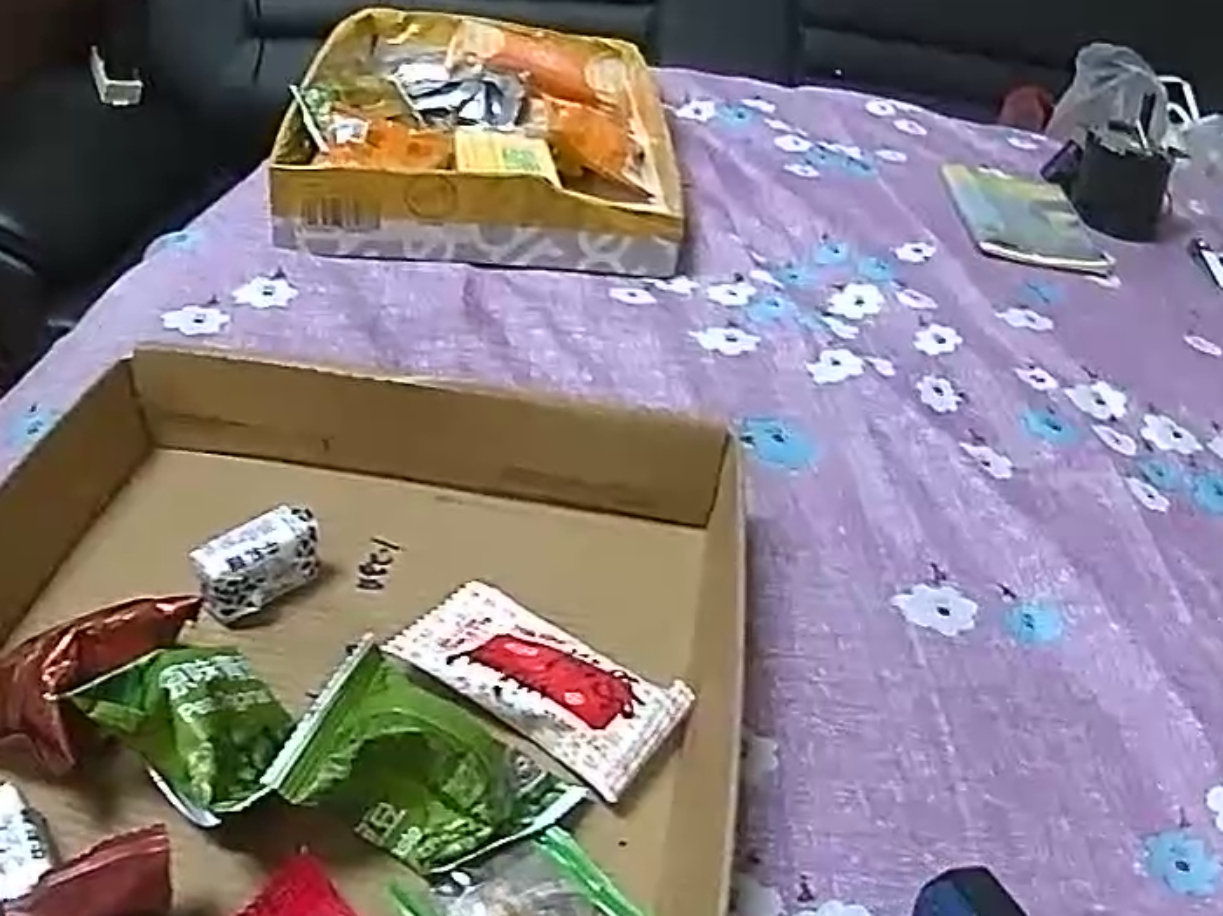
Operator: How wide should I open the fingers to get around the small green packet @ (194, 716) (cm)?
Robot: about 4.0cm
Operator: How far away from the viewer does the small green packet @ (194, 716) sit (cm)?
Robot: about 22.2cm
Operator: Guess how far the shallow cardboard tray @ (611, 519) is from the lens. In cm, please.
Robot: about 33.3cm
